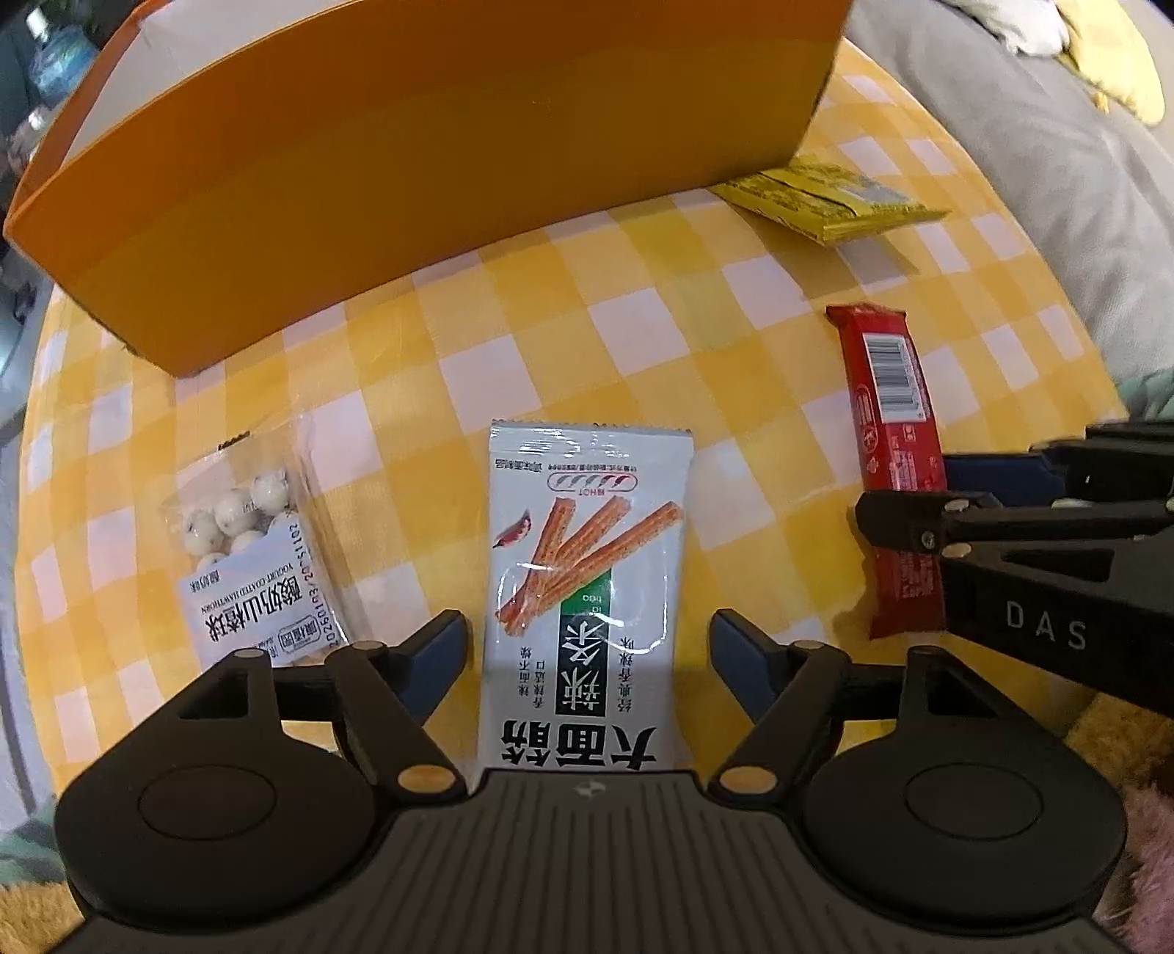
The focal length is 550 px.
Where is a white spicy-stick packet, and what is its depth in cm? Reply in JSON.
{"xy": [585, 505], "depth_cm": 16.3}
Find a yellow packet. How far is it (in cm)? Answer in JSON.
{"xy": [829, 203], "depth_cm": 16.9}
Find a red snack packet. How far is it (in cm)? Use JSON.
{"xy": [899, 442], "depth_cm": 16.4}
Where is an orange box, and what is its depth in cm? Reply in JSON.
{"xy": [365, 144], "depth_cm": 12.8}
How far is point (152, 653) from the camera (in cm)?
14.7
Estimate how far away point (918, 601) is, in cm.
15.0
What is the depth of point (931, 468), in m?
0.161
